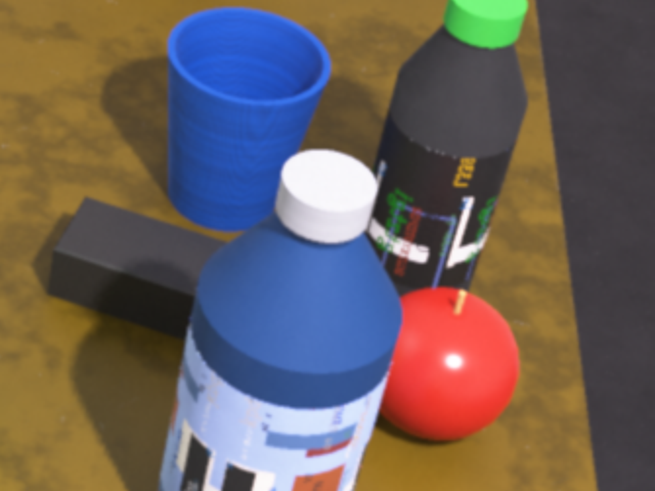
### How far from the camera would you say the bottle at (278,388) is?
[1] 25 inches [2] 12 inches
1

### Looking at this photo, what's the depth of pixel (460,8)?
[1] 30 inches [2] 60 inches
1

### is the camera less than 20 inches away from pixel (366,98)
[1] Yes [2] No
2

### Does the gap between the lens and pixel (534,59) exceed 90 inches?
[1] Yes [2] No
2

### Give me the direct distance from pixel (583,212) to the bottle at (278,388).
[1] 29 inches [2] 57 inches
2

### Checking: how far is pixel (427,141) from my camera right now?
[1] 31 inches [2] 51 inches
1

